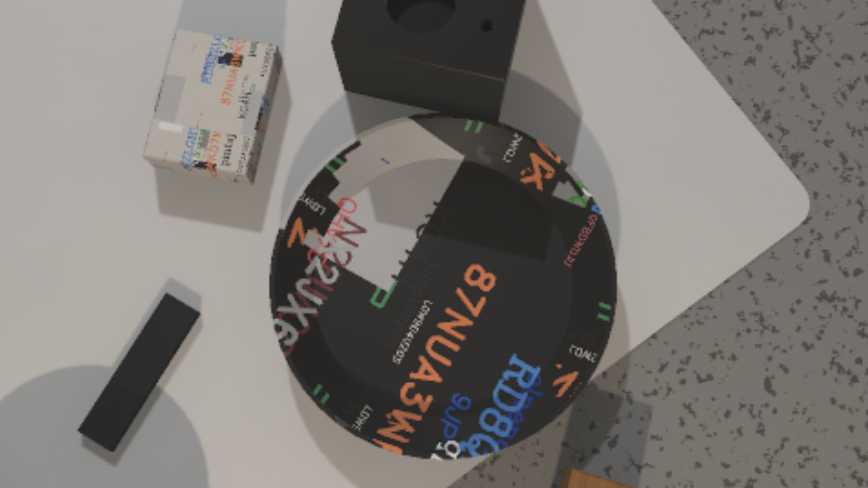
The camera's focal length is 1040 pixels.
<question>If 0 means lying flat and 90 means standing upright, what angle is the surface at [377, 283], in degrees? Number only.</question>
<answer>0</answer>
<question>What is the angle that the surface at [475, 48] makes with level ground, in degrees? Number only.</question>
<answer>0</answer>
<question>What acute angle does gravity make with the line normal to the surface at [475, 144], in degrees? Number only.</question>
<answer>46</answer>
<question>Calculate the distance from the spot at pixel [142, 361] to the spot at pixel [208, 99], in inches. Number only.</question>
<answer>5.1</answer>
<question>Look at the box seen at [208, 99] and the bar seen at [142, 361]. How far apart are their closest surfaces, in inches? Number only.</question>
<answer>2.4</answer>
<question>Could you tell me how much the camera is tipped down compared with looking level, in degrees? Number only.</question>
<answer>80</answer>
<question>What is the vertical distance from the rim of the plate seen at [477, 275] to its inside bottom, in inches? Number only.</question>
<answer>0.7</answer>
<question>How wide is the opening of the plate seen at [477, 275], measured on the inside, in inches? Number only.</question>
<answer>6.2</answer>
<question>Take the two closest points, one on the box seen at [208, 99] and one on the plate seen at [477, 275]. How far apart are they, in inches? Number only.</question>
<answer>1.0</answer>
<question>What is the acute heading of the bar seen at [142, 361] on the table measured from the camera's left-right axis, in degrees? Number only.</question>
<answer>60</answer>
